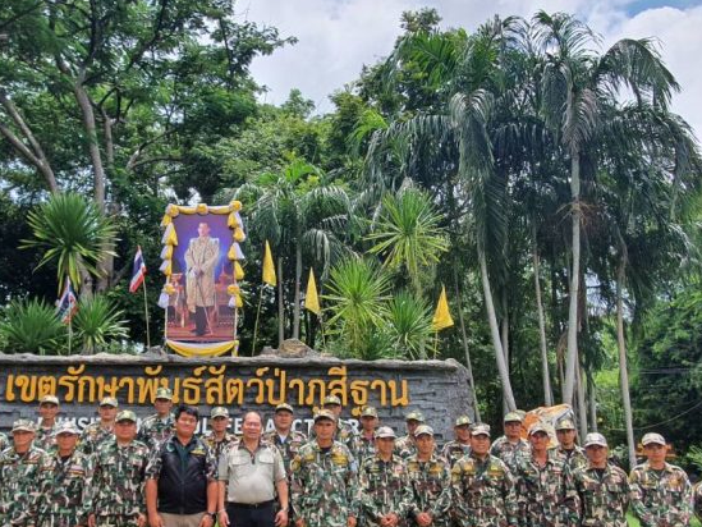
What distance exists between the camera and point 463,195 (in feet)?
51.9

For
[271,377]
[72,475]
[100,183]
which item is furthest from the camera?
[100,183]

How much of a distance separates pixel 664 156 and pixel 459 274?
496 centimetres

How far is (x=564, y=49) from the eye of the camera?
15345 mm

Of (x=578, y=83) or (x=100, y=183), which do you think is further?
(x=100, y=183)

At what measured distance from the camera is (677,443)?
2824 centimetres

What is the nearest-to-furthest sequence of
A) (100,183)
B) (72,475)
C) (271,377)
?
(72,475) → (271,377) → (100,183)

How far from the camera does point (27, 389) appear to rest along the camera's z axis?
7.73 m

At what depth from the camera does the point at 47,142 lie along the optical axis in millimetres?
20272

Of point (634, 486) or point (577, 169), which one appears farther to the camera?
point (577, 169)

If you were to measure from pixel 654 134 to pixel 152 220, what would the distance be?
13232 millimetres

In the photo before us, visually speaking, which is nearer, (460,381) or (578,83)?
(460,381)

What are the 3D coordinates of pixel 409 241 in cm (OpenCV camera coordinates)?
(99, -36, 1222)

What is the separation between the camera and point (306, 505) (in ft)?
16.6

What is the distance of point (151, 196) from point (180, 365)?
13317mm

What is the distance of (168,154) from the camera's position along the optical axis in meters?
21.9

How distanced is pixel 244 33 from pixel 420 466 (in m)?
19.5

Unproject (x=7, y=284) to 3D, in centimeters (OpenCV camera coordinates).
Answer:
(-1102, 66, 2072)

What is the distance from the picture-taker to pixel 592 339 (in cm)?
1903

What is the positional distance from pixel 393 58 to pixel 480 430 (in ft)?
41.8

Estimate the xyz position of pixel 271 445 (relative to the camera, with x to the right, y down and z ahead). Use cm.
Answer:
(-64, 147, 531)

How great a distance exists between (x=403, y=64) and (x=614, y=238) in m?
6.34

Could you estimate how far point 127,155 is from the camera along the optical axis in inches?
845
